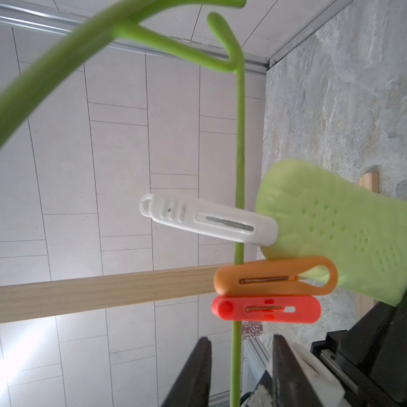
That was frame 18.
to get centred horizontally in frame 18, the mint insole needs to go left.
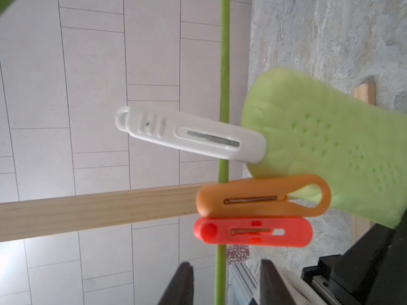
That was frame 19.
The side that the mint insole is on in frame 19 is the right.
